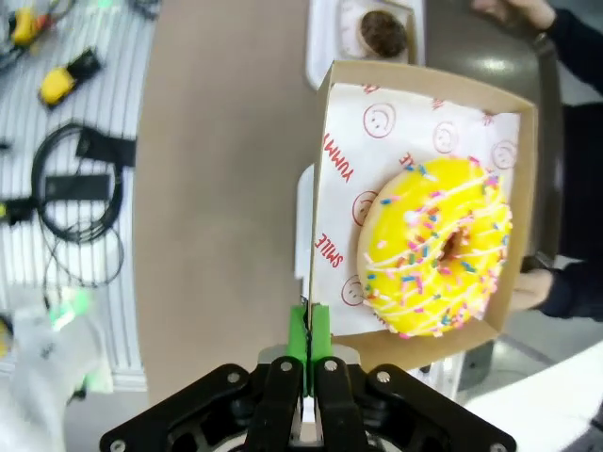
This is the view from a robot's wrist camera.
the point at <230, 317> depth (from camera) ... 536 mm
depth at the point at <243, 123> ... 502 mm
the point at <58, 345> depth from viewpoint ... 474 mm
the point at <19, 310> distance from lens ... 508 mm
direct distance the point at <529, 424>–the point at <219, 139> ... 1271 mm
